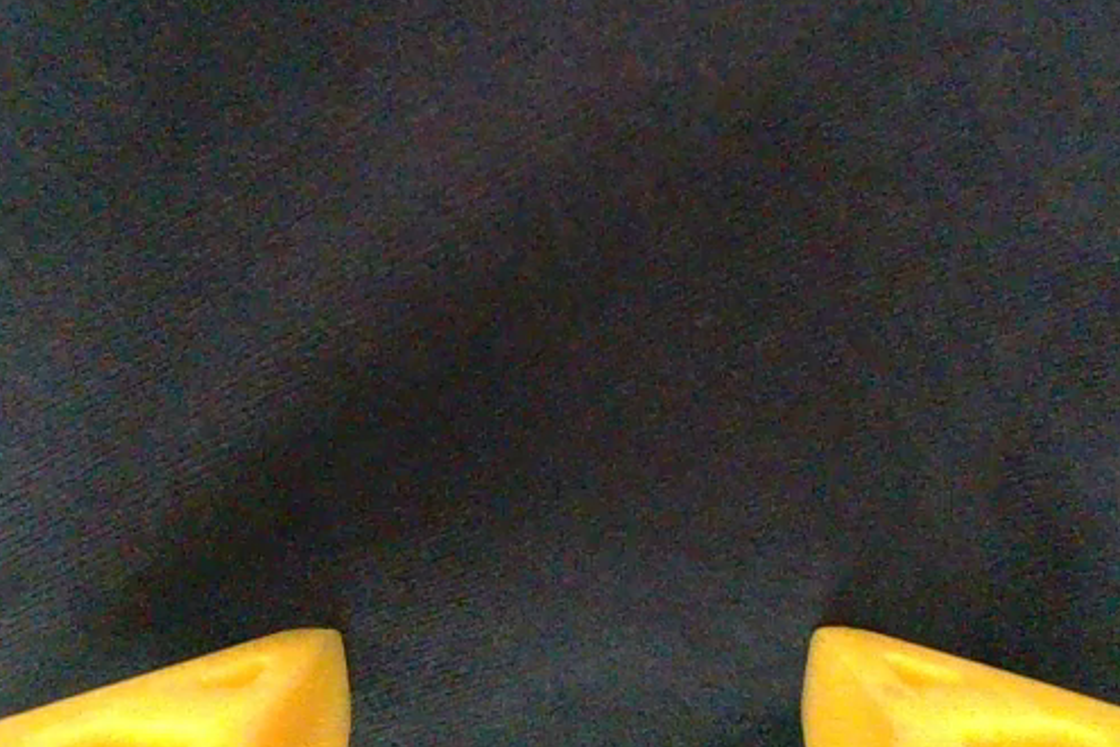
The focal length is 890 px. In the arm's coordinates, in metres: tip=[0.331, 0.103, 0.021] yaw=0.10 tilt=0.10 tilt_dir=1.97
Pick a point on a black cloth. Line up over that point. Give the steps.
Black cloth: at (571, 252)
Where the gripper would land: (577, 638)
Offset right in the picture ≈ -0.001 m
Offset up in the picture ≈ 0.044 m
Picture right, in the arm's axes = (cos(yaw), sin(yaw)) = (cos(0.10), sin(0.10)) = (0.995, 0.100)
Picture up, in the arm's axes = (-sin(yaw), cos(yaw)) = (-0.100, 0.995)
Move = offset right · picture right + offset up · picture up = -0.001 · (0.995, 0.100) + 0.044 · (-0.100, 0.995) = (-0.005, 0.044) m
Goal = tip + move = (0.331, 0.103) + (-0.005, 0.044) = (0.326, 0.147) m
Length of the move = √((-0.005)² + 0.044²) = 0.044 m
Already lined up (within 0.02 m)? 0.044 ≥ 0.02, so no
